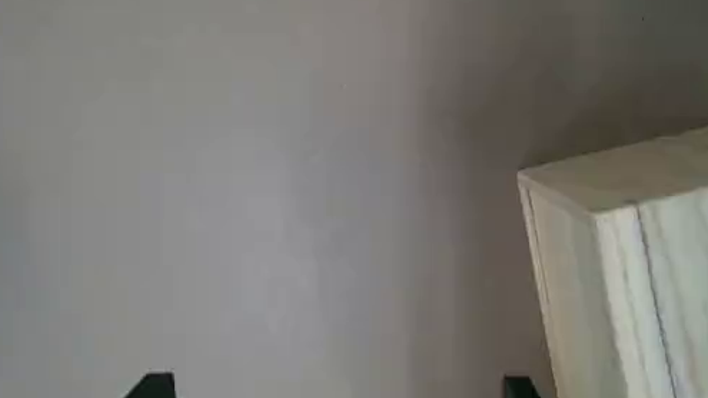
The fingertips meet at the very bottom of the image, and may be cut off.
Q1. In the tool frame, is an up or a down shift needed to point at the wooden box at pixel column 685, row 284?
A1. Down.

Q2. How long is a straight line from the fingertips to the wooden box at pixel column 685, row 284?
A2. 29.3 centimetres.

